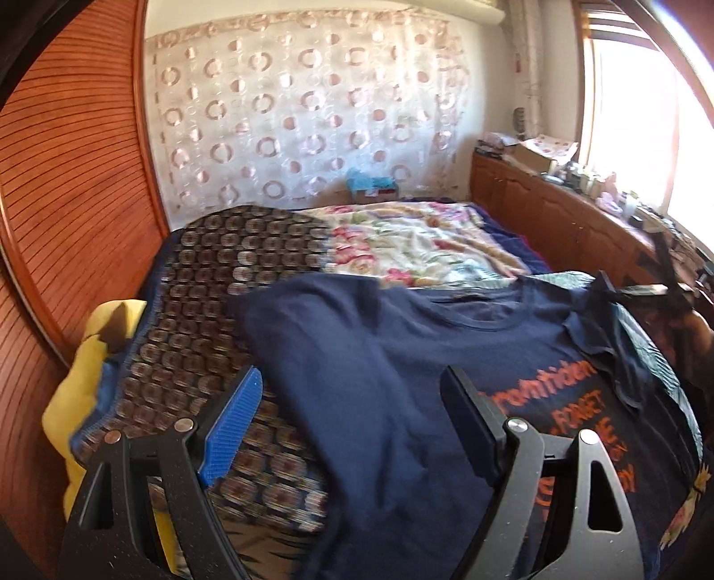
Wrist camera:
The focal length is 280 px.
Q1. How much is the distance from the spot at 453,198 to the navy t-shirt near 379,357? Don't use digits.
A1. two hundred seventeen centimetres

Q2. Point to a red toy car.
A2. not found

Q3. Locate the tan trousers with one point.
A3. not in this picture

